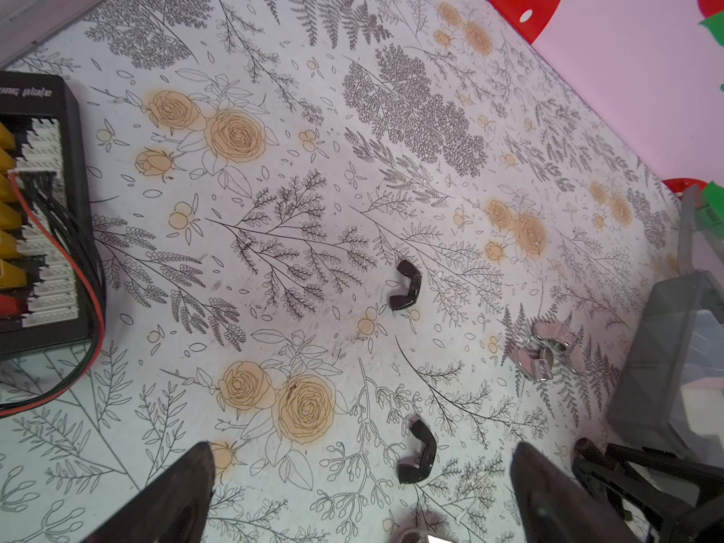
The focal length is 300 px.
### Does the black charging board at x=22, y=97 lie left or right of the jaws?
left

### Which way, up or down in the wrist camera picture, should the jaws move so they point straight at the black charging board?
up

### Along the gripper's forward direction, how far do the fingertips have left to the black charging board?
approx. 5.0 inches

